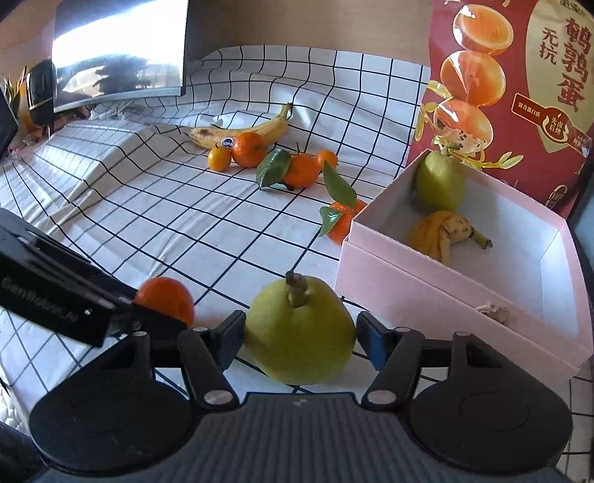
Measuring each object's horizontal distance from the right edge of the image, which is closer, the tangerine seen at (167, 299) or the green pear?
The green pear
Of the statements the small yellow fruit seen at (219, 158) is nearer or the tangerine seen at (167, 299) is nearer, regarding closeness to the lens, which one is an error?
The small yellow fruit is nearer
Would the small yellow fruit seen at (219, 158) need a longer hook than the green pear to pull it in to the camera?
Yes
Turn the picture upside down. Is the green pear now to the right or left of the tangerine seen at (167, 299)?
Left
